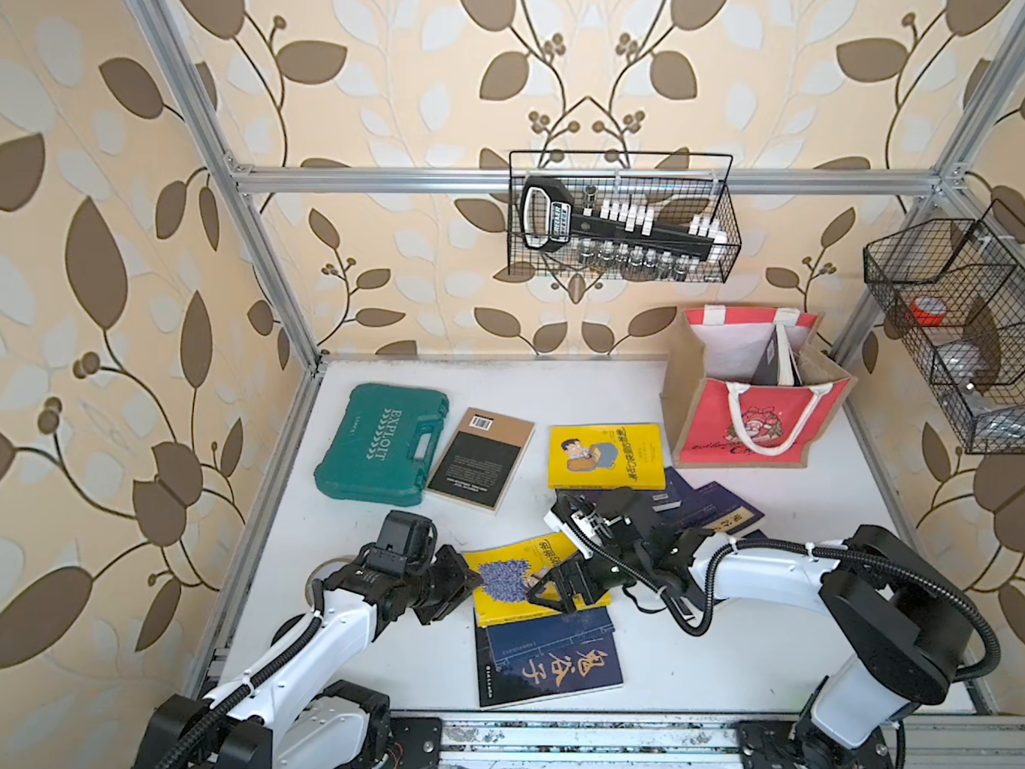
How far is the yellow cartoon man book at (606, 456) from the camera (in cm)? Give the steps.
Opposite edges: (548, 456), (663, 456)
Physical size ≈ 21.2 cm
Size in the image = 663 - 548 = 115 px
Focal length ≈ 550 px
Distance from the camera = focal length * physical size / size in the image = 550 * 21.2 / 115 = 101.4 cm
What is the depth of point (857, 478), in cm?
102.6
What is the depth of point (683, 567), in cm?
64.0
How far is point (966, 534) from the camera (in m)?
0.886
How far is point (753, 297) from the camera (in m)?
1.124
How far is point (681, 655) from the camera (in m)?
0.848
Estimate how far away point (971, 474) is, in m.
0.883
